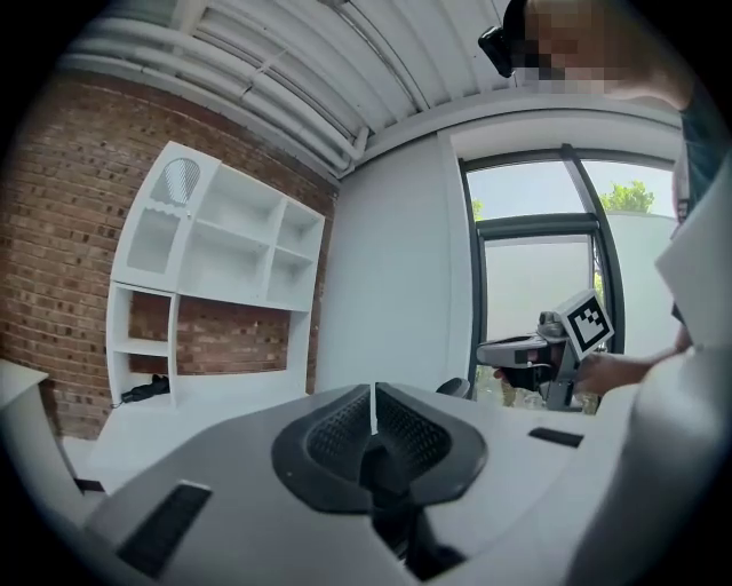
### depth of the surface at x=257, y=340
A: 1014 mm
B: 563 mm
A

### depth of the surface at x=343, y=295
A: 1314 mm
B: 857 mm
A

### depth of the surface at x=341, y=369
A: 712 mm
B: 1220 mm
B

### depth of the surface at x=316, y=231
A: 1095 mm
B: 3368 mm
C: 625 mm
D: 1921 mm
A

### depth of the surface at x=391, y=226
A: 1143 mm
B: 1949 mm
A

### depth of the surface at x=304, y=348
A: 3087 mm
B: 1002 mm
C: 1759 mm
B

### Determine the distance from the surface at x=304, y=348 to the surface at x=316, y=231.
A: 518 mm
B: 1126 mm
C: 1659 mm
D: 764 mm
D

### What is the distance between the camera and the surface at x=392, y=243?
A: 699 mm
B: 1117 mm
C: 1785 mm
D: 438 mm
B

